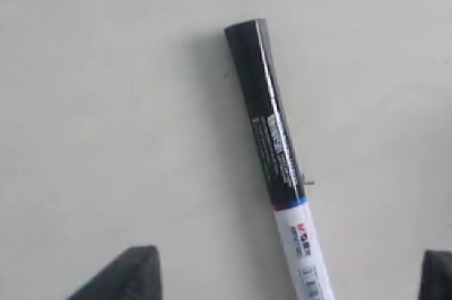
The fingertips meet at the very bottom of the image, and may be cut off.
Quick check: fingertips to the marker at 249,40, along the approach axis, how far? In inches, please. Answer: 4.7 in.
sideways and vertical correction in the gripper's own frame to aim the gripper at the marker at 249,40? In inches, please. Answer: Left: 0.7 in, up: 1.3 in.
